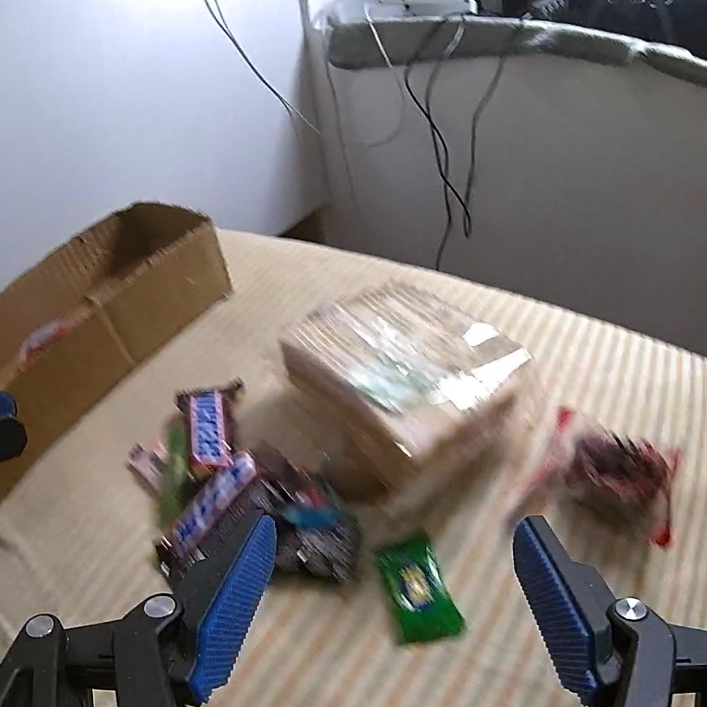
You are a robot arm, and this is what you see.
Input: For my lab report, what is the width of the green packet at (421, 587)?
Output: 2.3 centimetres
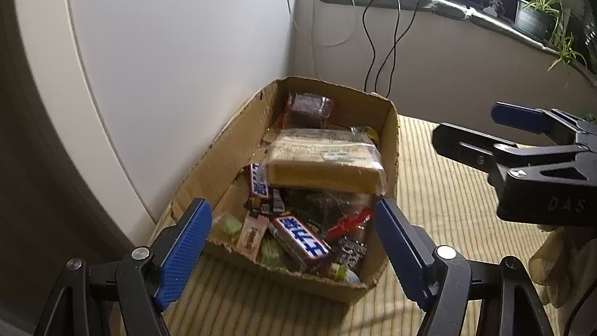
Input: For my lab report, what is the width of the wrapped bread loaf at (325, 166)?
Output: 11.0 centimetres
